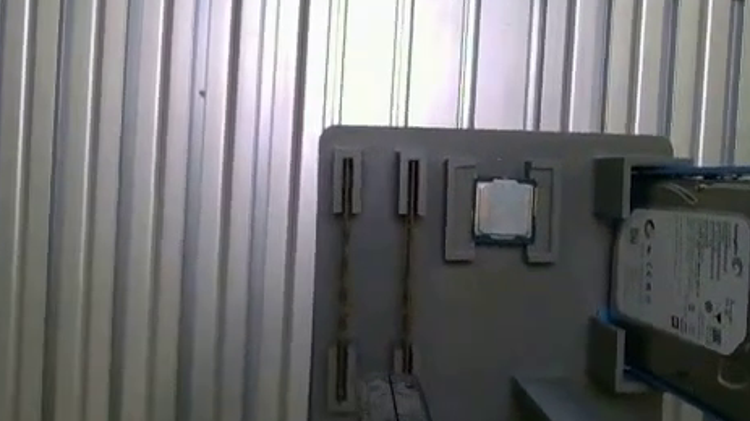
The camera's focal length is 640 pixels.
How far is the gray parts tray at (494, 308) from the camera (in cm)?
37.3
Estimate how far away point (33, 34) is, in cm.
37.4
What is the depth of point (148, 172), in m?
0.373
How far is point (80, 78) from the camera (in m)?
0.373
